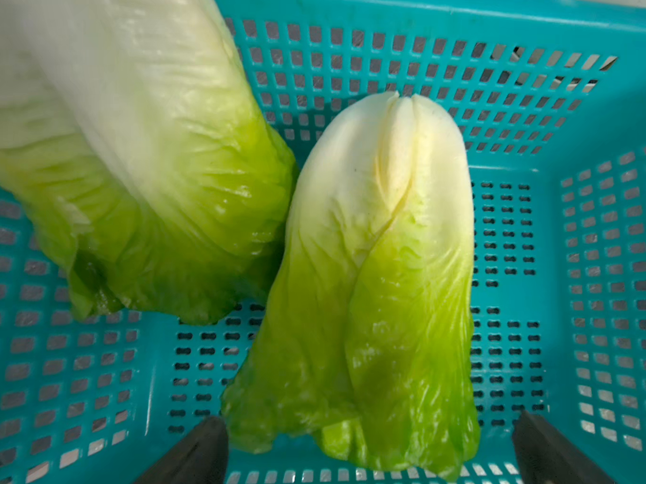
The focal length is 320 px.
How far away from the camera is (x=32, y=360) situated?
156 millimetres

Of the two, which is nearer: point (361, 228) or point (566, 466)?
point (566, 466)

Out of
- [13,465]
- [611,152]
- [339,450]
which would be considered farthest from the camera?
[611,152]

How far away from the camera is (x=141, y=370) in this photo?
211mm

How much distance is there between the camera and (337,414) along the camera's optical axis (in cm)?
11.9

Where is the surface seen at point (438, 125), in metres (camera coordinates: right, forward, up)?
(0.052, 0.138, 0.048)

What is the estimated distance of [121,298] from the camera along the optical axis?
16.9cm

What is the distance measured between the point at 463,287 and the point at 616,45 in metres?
0.143

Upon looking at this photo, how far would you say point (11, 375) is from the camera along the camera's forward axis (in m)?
0.150

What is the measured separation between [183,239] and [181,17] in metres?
0.074

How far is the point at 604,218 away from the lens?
7.36 inches

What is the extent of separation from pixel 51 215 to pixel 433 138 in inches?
5.93

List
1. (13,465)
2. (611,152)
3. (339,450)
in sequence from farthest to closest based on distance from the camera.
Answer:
(611,152) → (13,465) → (339,450)

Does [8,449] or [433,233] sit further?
[8,449]

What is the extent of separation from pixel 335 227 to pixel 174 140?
0.203 ft

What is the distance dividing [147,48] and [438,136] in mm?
107

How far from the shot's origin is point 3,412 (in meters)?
0.146

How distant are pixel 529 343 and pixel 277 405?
191 millimetres

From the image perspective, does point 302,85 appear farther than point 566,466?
Yes

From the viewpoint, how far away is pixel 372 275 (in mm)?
116

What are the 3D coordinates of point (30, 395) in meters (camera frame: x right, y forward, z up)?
(-0.126, 0.156, -0.063)

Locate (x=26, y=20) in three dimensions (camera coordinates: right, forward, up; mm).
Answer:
(-77, 99, 55)

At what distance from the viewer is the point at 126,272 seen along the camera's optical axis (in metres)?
0.159
